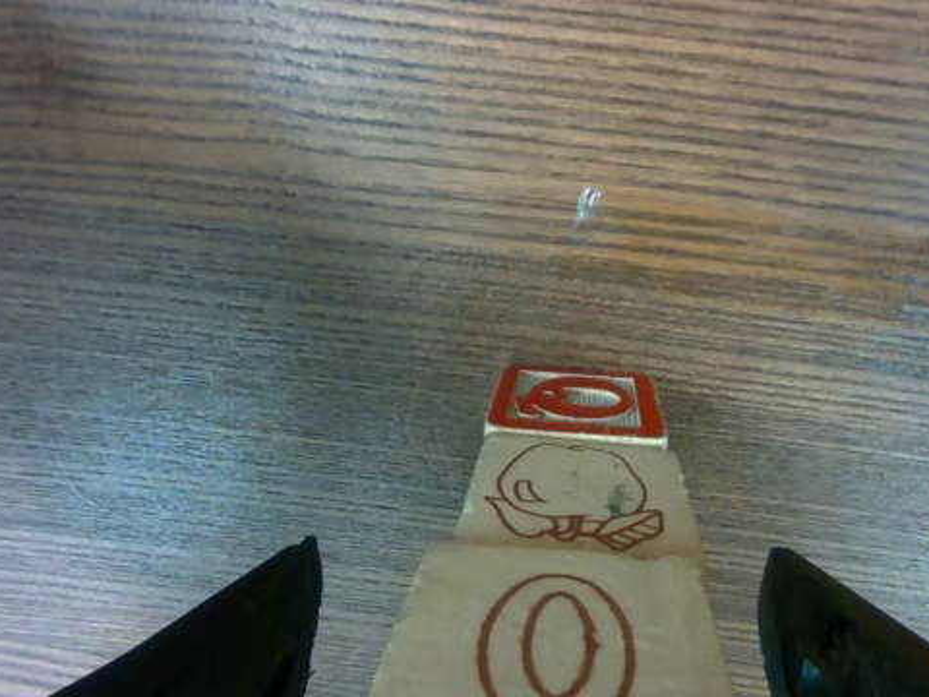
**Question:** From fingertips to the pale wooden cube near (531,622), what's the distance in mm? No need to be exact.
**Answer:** 39

